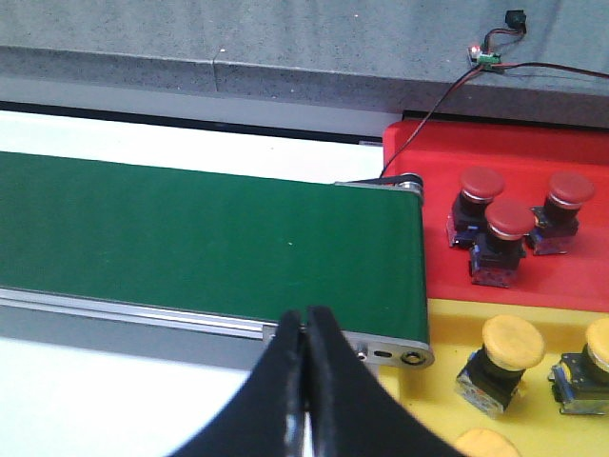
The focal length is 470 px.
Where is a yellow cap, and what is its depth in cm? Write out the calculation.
Location: (515, 345)
Edge pixels: (483, 343), (543, 343)
Apparent size = 543 - 483 = 60 px
Real size ≈ 3.6 cm
Distance = focal length · real size / apparent size = 470 · 3.6 / 60 = 28.2 cm
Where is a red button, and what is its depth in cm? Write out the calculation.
Location: (482, 183)
Edge pixels: (461, 182), (503, 182)
Apparent size = 503 - 461 = 42 px
Real size ≈ 3.6 cm
Distance = focal length · real size / apparent size = 470 · 3.6 / 42 = 40.3 cm
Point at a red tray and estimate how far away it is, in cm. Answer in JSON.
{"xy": [572, 280], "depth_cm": 42.5}
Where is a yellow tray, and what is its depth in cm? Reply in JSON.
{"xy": [534, 424], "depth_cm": 33.2}
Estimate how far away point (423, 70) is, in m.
0.51
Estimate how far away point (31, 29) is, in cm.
57.8
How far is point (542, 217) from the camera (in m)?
0.43
